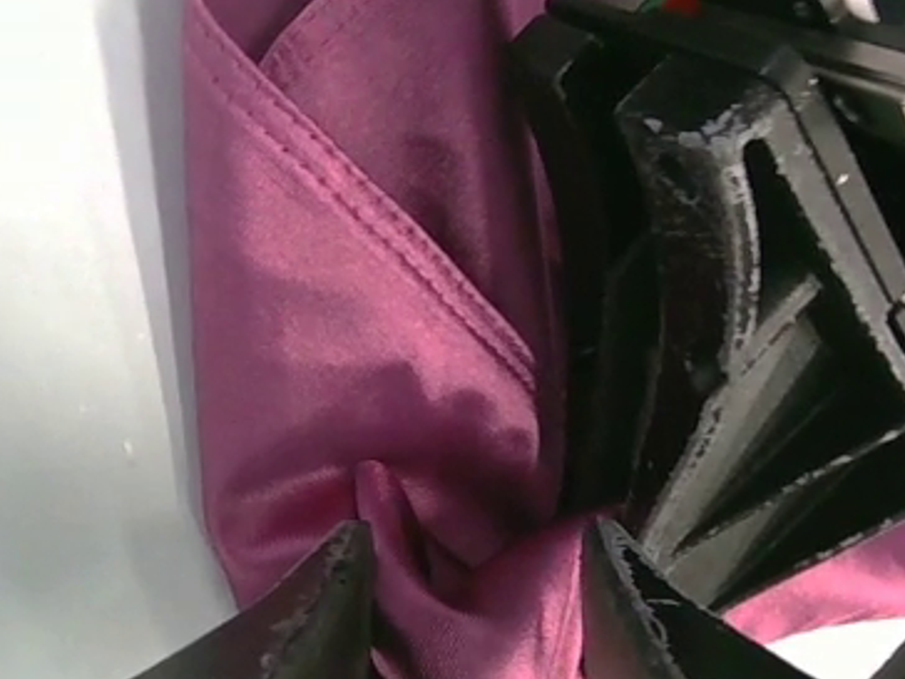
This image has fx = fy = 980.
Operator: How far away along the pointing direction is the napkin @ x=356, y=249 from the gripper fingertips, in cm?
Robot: Looks like 4.0 cm.
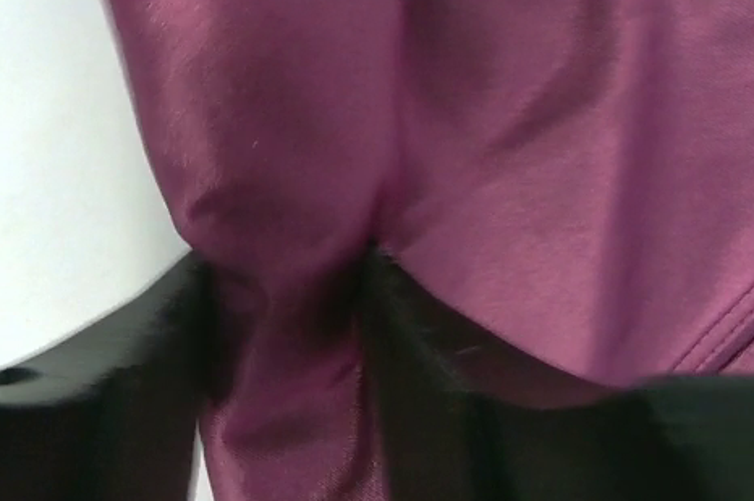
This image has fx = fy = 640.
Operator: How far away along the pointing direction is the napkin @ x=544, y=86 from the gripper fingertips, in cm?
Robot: Looks like 2.4 cm.
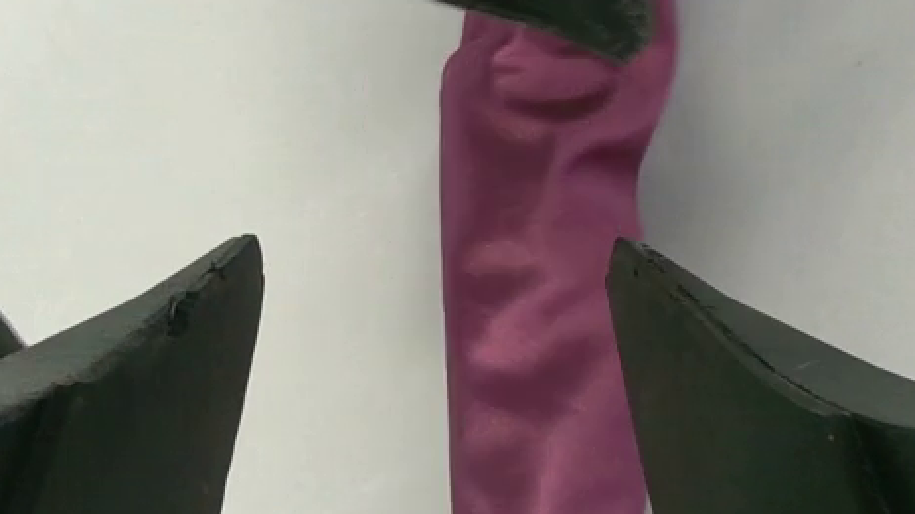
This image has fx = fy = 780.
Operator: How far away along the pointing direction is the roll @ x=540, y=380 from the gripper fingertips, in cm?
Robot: Looks like 1.3 cm.
